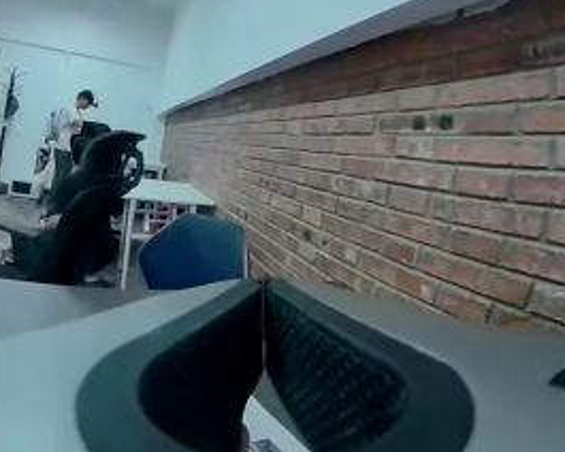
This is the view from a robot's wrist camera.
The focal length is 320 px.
Does the spot at (52, 105) lie beyond 900 centimetres of the camera? Write 1 for yes and 0 for no.
0

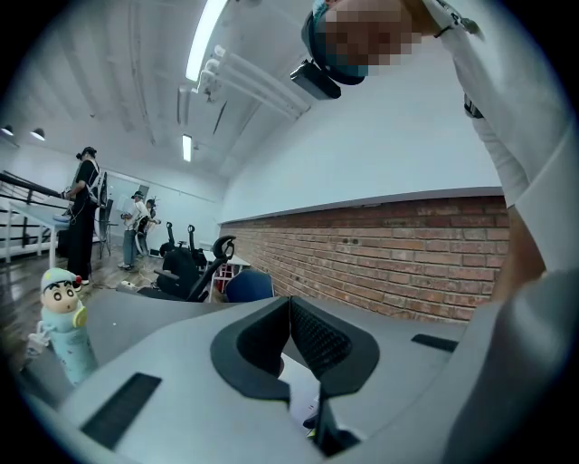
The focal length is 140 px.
Does the spot at (303, 140) lie beyond 270 centimetres of the camera? Write 1 for yes and 0 for no.
0

